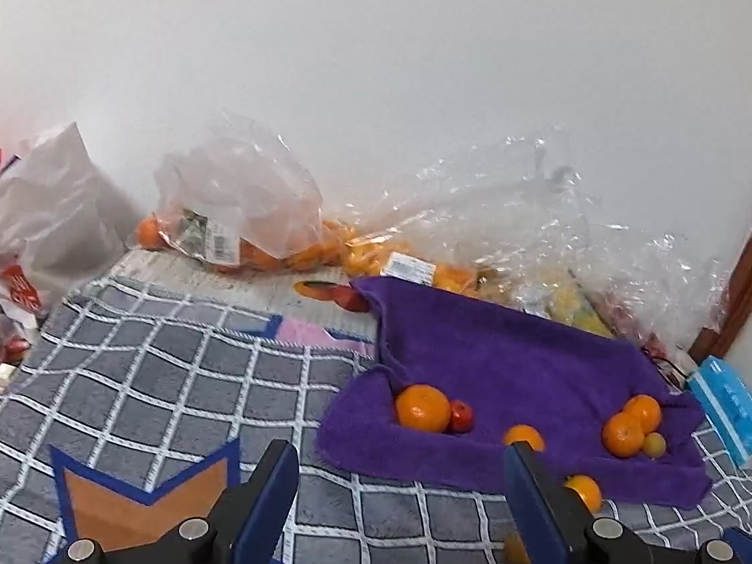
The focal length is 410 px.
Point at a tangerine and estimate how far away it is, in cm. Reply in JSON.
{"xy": [424, 408], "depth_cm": 27.9}
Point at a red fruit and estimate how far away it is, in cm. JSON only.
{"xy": [460, 423], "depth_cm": 29.9}
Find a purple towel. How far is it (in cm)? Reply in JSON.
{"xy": [524, 369], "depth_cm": 40.7}
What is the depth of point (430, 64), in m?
0.407
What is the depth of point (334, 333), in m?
0.367
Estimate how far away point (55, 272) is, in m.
0.355
